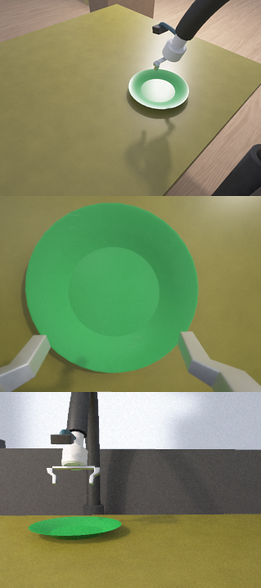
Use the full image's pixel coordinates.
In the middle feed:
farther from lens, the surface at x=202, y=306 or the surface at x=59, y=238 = The surface at x=202, y=306.
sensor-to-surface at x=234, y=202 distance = 0.213 metres.
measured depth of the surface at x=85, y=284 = 0.225 metres.
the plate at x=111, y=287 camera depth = 0.227 metres.
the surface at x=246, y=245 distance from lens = 0.224 metres.
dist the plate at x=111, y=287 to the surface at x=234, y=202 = 0.214 metres.
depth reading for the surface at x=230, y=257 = 0.227 metres.
